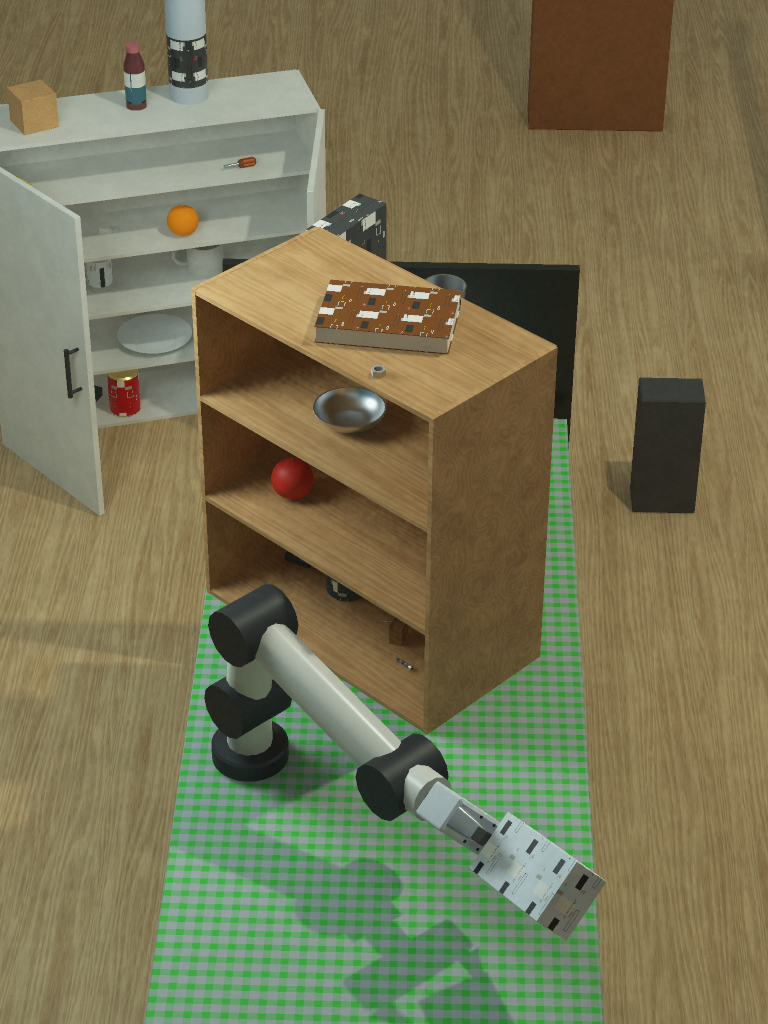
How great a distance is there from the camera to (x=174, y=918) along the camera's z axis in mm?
3365

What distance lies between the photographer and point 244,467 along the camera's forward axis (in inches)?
152.99

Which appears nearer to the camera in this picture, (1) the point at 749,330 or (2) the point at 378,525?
(2) the point at 378,525

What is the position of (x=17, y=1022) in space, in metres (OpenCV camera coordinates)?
(-0.636, 0.886, 4.086)

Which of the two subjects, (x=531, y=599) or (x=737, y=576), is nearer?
(x=531, y=599)

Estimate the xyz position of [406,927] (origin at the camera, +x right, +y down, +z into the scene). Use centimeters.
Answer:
(3.2, 59.2, 335.2)

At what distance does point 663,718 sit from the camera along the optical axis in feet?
15.528

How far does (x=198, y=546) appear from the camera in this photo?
5.186 meters

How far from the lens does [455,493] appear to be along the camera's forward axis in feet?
11.320

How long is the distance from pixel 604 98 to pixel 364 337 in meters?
3.442

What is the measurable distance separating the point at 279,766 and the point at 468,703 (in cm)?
33.4

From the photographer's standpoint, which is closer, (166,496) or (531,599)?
(531,599)

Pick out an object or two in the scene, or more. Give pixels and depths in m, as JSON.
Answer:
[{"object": "bowl", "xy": [349, 409], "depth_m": 3.692}, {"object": "box", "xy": [537, 876], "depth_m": 3.111}]

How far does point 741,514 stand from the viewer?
5290mm

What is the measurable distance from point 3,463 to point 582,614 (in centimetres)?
141.2

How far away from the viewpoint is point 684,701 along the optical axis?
4775 mm

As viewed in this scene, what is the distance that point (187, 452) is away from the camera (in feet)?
17.968

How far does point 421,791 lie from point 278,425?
67.8 centimetres
